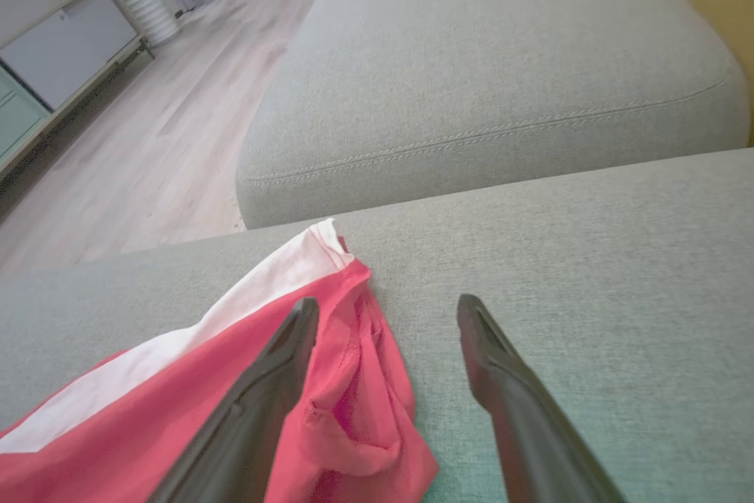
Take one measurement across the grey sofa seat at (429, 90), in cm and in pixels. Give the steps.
Physical size ~ 50.0 cm
Endpoints: (255, 119), (721, 42)
Size in the image = sqrt((721 - 255)**2 + (119 - 42)**2) = 472 px
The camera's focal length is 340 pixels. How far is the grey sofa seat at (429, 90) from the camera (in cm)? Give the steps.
Distance from the camera = focal length * physical size / size in the image = 340 * 50.0 / 472 = 36.0 cm
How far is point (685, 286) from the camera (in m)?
0.150
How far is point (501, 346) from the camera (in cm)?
8.5
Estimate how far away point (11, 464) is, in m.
0.163
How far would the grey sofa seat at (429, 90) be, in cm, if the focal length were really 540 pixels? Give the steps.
Distance from the camera = focal length * physical size / size in the image = 540 * 50.0 / 472 = 57.2 cm
